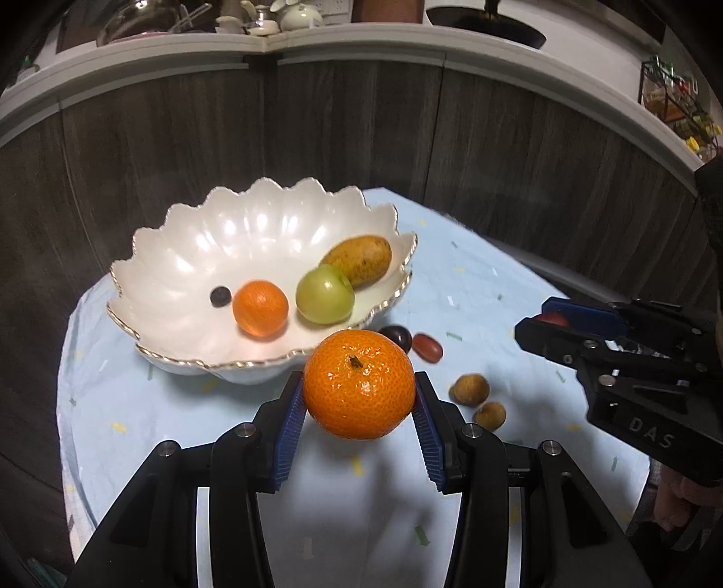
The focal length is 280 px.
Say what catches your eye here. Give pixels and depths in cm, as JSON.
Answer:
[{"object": "dark berry", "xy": [220, 296], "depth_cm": 23.3}, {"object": "green apple", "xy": [324, 295], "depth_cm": 20.4}, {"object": "brown mango", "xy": [359, 261], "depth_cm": 23.5}, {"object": "white scalloped bowl", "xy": [181, 272], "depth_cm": 25.2}]

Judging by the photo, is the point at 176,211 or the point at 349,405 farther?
the point at 176,211

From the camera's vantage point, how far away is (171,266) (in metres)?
0.243

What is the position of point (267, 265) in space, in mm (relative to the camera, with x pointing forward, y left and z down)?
(291, 99, -45)

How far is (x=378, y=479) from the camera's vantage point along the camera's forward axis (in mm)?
149

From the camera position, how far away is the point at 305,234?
32.5 centimetres

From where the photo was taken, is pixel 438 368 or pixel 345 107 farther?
pixel 345 107

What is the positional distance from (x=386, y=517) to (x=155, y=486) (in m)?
0.132

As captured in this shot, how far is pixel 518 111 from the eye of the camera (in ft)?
1.029

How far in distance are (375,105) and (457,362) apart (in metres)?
0.454

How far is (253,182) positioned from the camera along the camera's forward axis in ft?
1.847

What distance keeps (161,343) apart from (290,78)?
55.0 cm

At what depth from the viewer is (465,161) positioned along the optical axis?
41.4cm

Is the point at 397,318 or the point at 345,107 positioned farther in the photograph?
the point at 345,107

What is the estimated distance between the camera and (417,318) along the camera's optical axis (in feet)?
0.833

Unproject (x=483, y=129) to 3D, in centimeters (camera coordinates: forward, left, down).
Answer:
(36.3, -21.0, -29.9)

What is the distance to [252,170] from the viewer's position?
54.2 centimetres

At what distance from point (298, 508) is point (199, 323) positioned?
0.569 feet
